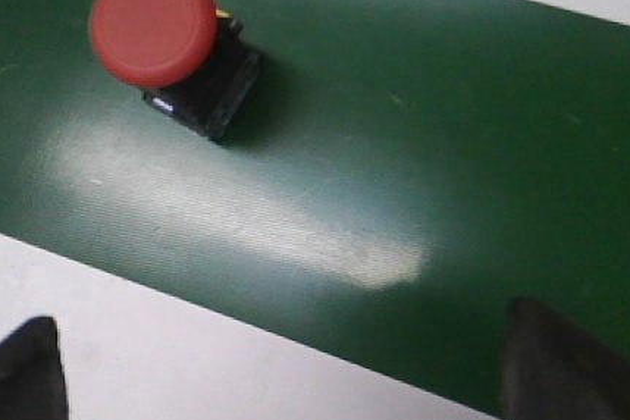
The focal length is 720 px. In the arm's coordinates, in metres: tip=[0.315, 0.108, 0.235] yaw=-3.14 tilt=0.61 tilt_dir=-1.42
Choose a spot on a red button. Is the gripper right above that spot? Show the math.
Red button: pixel (165, 38)
Going straight down, the gripper lands at: (336, 355)
Gap right in the picture ≈ -0.035 m
Gap up in the picture ≈ 0.078 m
Picture right, in the arm's axes = (cos(yaw), sin(yaw)) = (cos(-3.14), sin(-3.14)) = (-1.000, -0.002)
Picture up, in the arm's axes = (-sin(yaw), cos(yaw)) = (0.002, -1.000)
Move = gap right × picture right + gap up × picture up = -0.035 × (-1.000, -0.002) + 0.078 × (0.002, -1.000) = (0.035, -0.078) m
New position = tip + move = (0.315, 0.108) + (0.035, -0.078) = (0.350, 0.030) m
Length of the move = √(0.035² + (-0.078)²) = 0.085 m
Lined up (within 0.02 m)? 0.085 ≥ 0.02, so no
